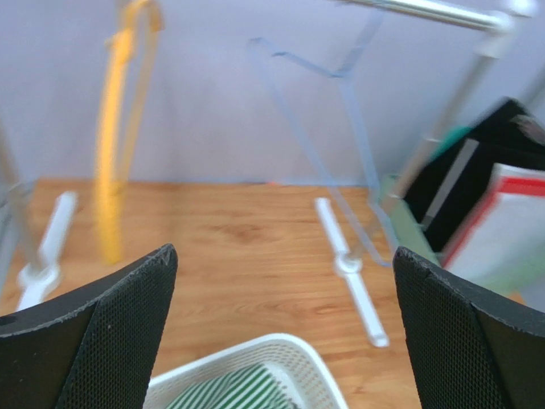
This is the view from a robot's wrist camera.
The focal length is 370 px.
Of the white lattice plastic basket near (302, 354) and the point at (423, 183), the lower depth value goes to the white lattice plastic basket near (302, 354).
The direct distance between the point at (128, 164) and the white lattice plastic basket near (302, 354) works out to 20.6 in.
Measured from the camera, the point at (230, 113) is 30.2 in away.
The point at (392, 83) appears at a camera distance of 31.1 in.
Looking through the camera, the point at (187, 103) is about 28.7 in away.
